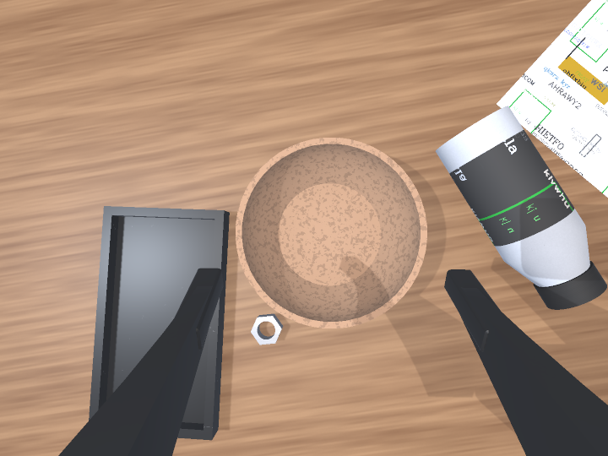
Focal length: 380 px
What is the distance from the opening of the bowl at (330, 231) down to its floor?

about 3.1 centimetres

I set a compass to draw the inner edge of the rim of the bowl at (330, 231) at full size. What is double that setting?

about 9.2 centimetres

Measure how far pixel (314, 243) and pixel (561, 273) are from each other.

about 12.9 centimetres

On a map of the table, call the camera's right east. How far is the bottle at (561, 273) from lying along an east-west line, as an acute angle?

about 60°

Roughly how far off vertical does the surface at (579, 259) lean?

about 65°

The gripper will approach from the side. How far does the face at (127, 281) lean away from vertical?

about 90°

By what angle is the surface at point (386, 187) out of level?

about 62°

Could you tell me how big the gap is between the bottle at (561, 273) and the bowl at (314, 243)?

about 2.8 centimetres

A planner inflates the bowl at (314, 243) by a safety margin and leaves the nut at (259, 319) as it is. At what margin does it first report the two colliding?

about 1.8 centimetres

